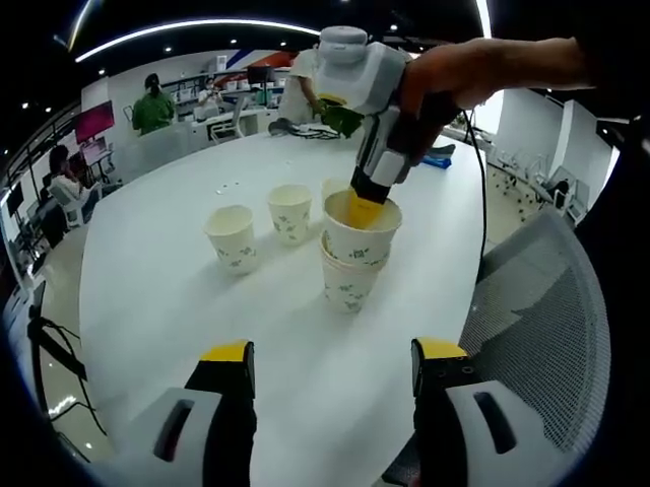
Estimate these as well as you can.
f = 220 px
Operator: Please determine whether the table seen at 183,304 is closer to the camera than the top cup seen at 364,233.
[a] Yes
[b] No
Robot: b
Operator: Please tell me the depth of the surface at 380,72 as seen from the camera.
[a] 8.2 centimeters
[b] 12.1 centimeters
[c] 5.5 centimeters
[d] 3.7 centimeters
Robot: b
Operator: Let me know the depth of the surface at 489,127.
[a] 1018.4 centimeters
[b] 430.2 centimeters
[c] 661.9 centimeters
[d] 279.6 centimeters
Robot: d
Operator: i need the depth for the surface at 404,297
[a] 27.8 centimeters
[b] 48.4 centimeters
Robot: a
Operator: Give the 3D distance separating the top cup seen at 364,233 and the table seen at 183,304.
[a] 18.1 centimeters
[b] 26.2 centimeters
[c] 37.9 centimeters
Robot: b
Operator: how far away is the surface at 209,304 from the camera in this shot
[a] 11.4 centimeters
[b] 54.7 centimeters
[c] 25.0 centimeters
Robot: c
